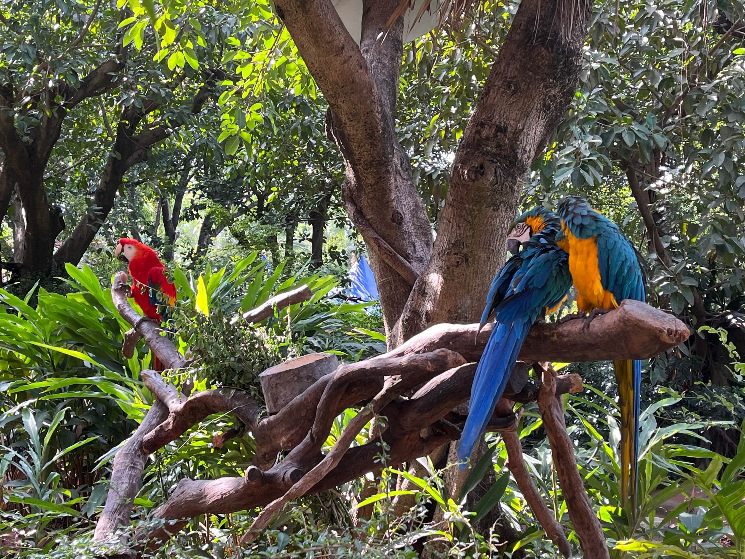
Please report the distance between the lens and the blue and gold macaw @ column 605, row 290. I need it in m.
2.04

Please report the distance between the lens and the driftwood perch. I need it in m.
2.02

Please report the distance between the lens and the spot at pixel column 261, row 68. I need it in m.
3.05

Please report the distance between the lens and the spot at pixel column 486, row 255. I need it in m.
2.38

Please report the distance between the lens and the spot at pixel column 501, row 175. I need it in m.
2.31

